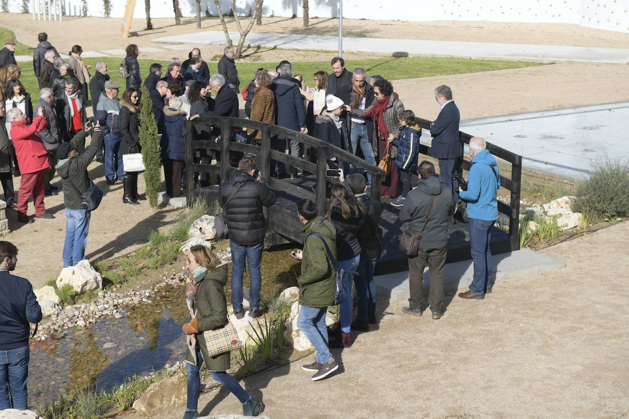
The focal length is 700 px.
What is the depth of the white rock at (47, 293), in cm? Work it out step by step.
Opposite edges: (34, 292), (58, 296)
Real size ≈ 29.4 cm
Size in pixels = √((58 − 34)² + (296 − 292)²) = 24 px
Distance from the camera = focal length × real size / size in pixels = 700 × 29.4 / 24 = 857.5 cm
